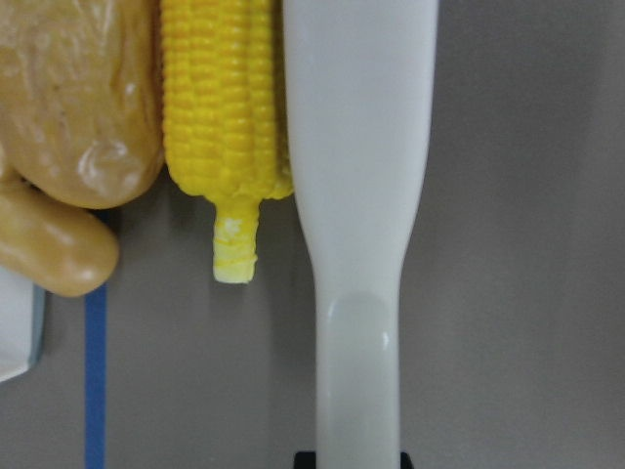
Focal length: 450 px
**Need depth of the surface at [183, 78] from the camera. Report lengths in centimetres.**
14.1

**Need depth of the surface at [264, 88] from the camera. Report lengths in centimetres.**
13.7

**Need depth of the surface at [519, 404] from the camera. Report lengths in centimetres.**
19.3

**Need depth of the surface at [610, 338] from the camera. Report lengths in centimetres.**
18.5

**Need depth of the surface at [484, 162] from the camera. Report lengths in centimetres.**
17.3

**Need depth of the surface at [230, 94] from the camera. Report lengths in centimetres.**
13.7

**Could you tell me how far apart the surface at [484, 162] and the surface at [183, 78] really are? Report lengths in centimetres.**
11.3

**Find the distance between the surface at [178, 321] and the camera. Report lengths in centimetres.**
19.6

